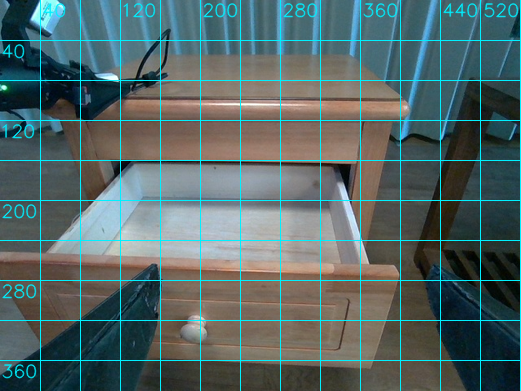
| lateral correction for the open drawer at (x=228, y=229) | left |
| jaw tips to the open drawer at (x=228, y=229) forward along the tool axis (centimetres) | 34 |
